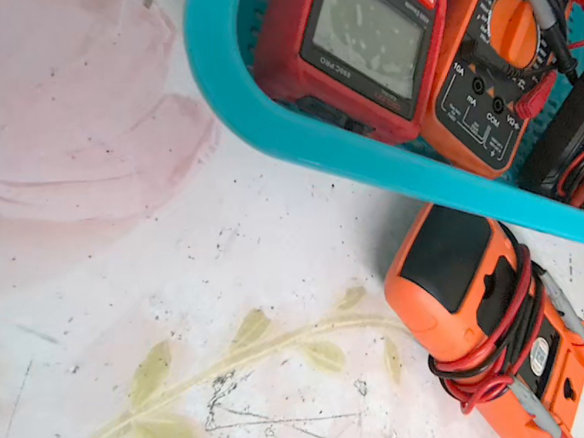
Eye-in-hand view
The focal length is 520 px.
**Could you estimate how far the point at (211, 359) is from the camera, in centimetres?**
24.9 cm

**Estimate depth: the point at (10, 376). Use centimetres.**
21.9 cm

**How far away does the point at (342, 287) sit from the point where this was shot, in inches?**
11.0 in

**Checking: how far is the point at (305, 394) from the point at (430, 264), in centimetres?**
8.7 cm

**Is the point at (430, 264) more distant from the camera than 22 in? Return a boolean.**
false

